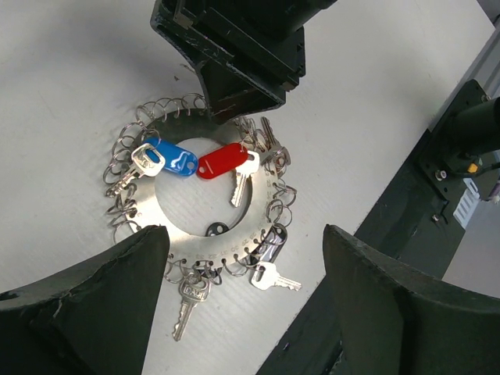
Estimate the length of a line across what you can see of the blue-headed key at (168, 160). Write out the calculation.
Actual size ≈ 2.2 cm
Edges: (164, 169), (175, 145)
Size in the image = √((175 - 164)² + (169 - 145)²) = 26 px
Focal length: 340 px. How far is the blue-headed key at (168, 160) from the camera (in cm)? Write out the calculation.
Depth = focal length · actual size / size in the image = 340 · 2.2 / 26 = 28.8 cm
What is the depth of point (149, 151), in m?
0.278
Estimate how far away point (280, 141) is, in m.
0.345
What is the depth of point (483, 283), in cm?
43.1
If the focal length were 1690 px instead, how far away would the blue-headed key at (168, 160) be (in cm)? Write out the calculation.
Depth = focal length · actual size / size in the image = 1690 · 2.2 / 26 = 143.0 cm
